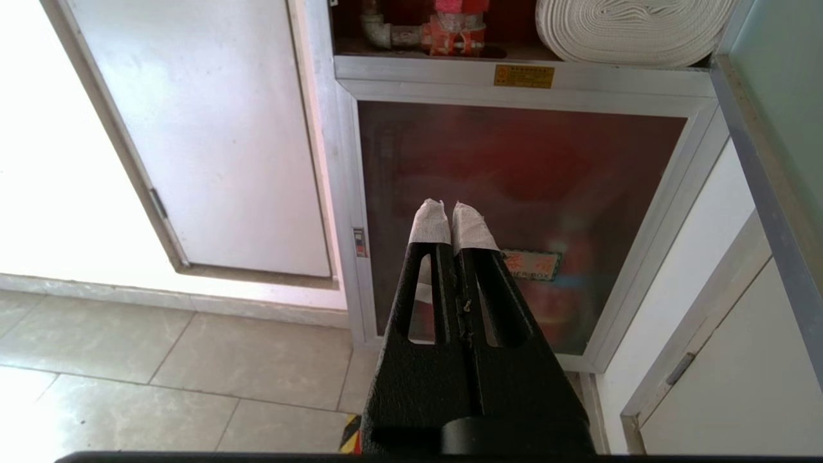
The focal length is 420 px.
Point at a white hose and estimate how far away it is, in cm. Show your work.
Location: (638, 33)
Edges: (539, 33), (721, 33)
Size in the image = 721 − 539 = 182 px
Real size ≈ 26.2 cm
Distance from the camera = focal length × real size ÷ size in the image = 420 × 26.2 ÷ 182 = 60.5 cm
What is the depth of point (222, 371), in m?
1.336
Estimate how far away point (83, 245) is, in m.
1.393
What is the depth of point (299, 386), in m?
1.296
